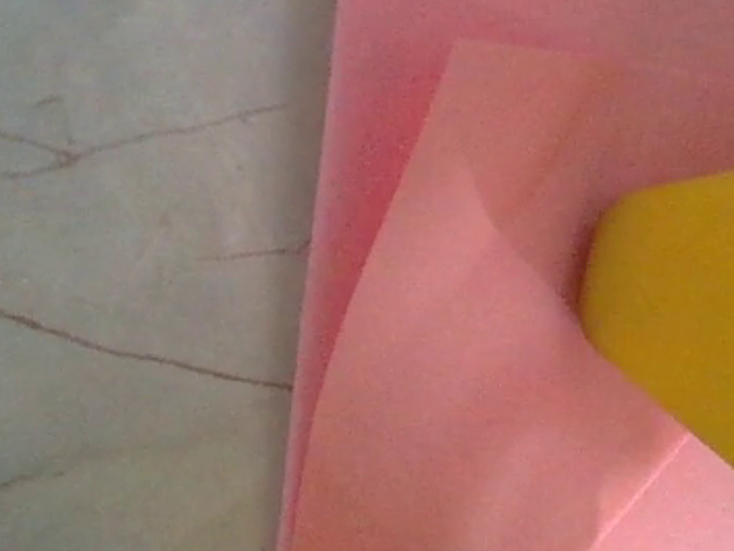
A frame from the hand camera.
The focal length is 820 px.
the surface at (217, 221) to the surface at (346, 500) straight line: 0.03 m
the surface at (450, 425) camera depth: 0.08 m
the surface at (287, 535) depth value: 0.08 m
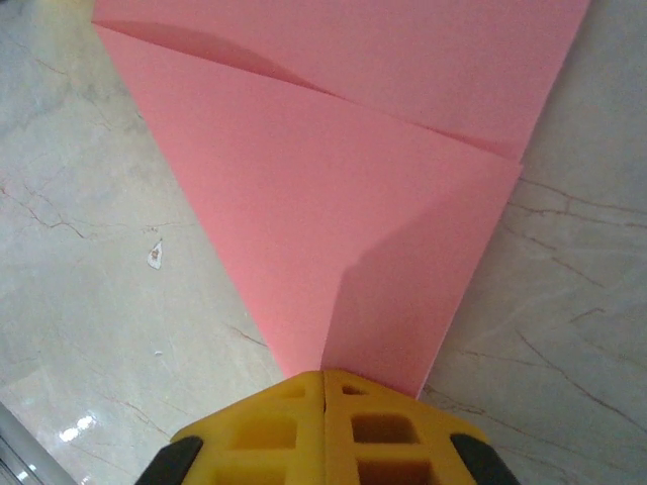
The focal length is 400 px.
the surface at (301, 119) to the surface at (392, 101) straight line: 0.02 m
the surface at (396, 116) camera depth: 0.07 m
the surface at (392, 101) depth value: 0.06 m
